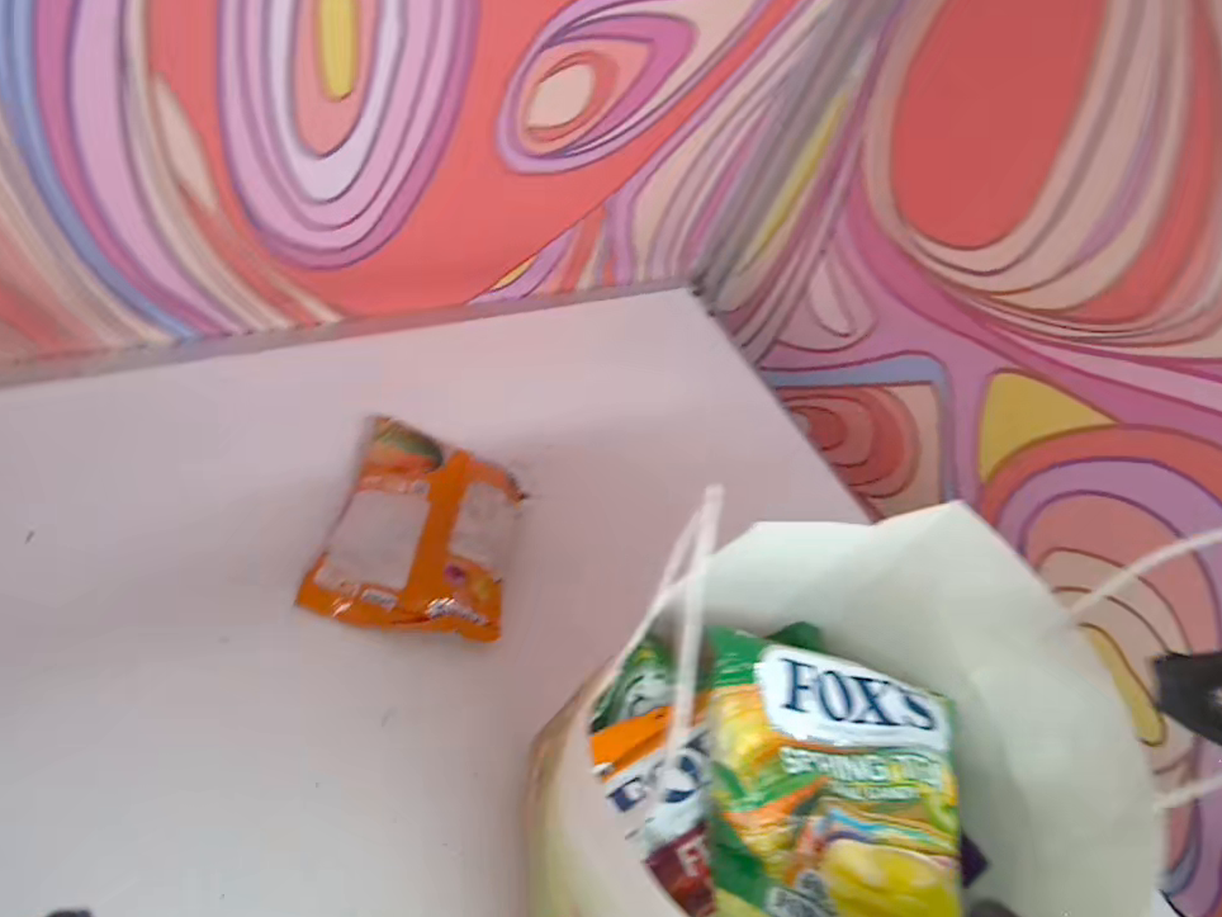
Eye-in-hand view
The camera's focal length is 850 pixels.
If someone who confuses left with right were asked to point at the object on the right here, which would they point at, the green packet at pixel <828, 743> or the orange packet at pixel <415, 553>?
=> The orange packet
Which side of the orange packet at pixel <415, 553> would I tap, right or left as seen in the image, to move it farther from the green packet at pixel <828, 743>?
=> Right
